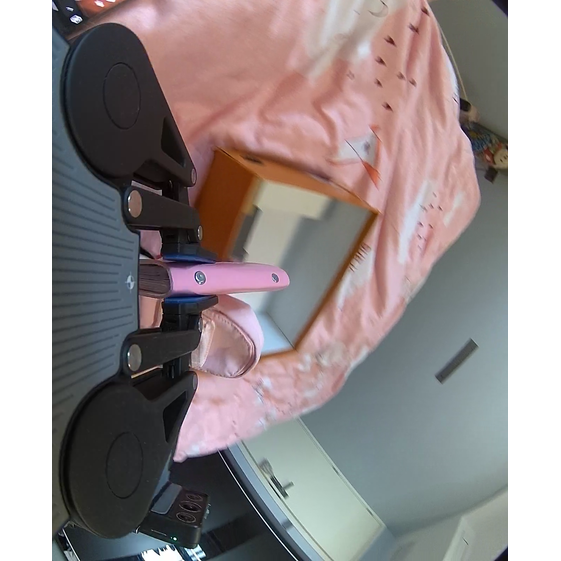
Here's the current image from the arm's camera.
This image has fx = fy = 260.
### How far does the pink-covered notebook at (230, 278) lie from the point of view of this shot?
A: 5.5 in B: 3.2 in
A

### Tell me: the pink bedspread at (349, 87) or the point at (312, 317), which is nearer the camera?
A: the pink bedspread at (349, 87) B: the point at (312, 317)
A

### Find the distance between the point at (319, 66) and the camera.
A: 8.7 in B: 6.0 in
A

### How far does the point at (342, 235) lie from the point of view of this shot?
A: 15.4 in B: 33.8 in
A

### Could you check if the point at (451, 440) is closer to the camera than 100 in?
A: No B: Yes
B

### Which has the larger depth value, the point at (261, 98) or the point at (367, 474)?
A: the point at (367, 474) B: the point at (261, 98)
A

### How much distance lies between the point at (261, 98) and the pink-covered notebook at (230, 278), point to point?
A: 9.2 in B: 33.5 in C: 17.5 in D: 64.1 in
A

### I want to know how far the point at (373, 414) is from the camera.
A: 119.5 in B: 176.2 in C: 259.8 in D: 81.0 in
D

